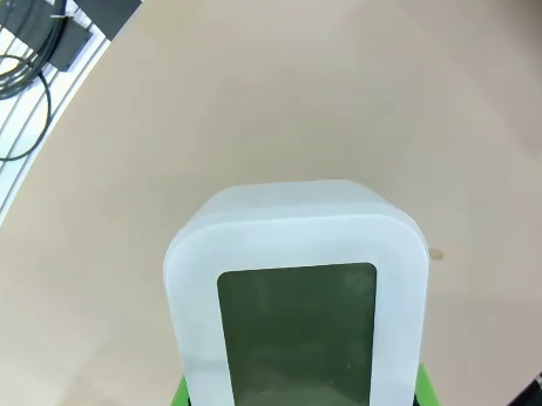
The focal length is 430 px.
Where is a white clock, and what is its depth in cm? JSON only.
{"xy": [297, 279], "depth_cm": 9.7}
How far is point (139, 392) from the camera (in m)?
0.443
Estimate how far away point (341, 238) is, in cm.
9.4
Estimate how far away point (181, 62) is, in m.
0.330
